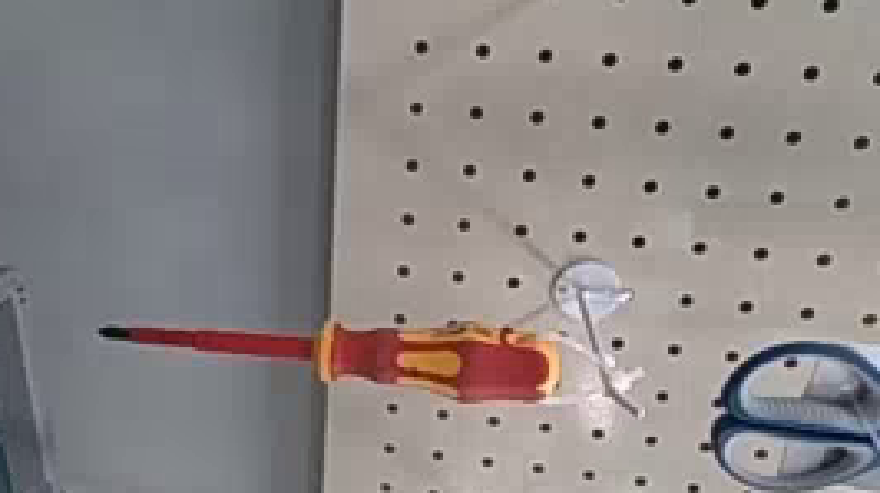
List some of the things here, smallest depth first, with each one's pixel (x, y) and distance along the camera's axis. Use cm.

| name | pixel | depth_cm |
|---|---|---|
| red yellow screwdriver | [458, 362] | 28.8 |
| metal pegboard hook | [587, 292] | 36.5 |

